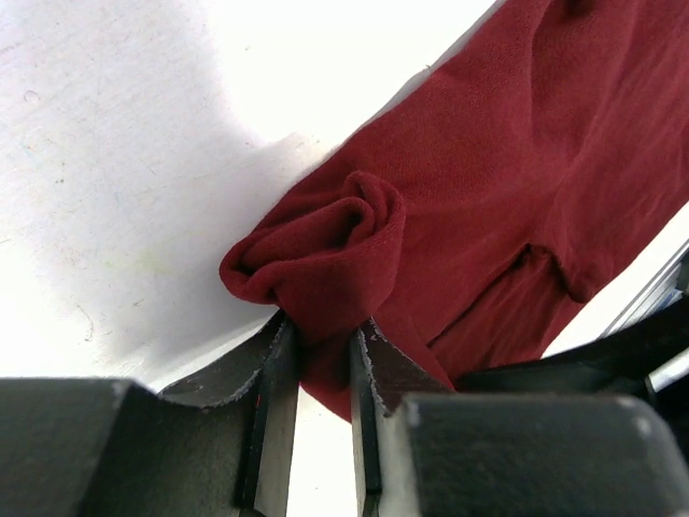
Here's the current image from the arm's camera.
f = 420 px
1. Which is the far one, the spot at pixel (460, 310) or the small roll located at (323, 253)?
spot at pixel (460, 310)
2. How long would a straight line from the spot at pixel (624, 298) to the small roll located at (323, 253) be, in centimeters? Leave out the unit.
36.5
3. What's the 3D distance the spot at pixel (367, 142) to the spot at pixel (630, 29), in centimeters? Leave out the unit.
13.2
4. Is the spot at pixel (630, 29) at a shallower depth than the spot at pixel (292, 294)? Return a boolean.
false
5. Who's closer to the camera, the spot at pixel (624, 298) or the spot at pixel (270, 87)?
spot at pixel (270, 87)
